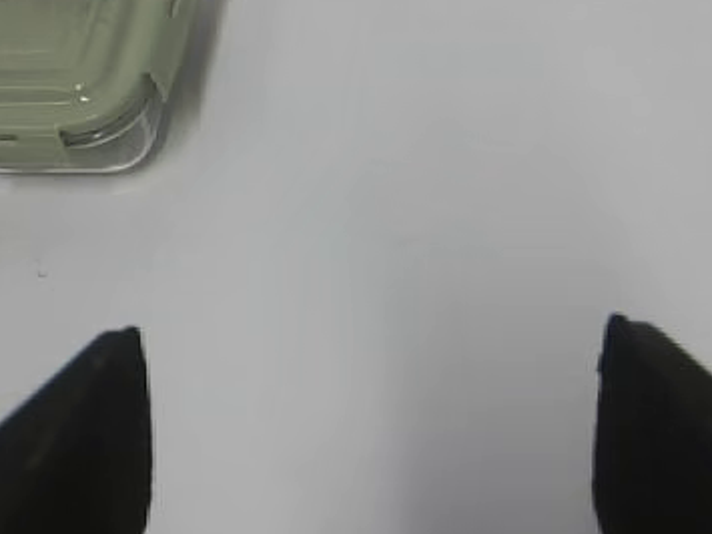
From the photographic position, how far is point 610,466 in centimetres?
11.5

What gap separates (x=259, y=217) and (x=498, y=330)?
0.371 ft

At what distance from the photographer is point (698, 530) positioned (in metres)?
0.091

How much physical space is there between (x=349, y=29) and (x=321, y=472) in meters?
0.215

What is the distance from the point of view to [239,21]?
478 mm

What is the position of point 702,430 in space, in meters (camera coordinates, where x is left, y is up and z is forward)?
(-0.032, -0.015, 0.092)

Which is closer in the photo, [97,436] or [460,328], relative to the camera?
[97,436]

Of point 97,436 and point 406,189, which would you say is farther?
point 406,189

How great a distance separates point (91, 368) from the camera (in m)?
0.106

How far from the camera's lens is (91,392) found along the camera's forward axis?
3.97 inches

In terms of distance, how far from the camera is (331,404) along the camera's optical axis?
370 mm

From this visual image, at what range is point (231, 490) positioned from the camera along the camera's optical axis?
0.360 m

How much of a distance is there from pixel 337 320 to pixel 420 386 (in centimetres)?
4.3

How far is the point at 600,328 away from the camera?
37.0cm

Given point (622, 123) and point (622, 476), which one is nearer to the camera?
point (622, 476)

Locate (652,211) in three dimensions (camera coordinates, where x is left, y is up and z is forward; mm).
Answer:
(-119, 22, 391)

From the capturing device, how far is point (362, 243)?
1.322ft

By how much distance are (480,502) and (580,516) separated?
3.4 centimetres

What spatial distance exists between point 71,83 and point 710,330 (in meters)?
0.262

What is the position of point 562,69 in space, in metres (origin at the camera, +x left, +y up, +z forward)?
(-0.093, 0.089, 0.434)

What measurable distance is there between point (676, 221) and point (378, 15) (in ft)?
0.573
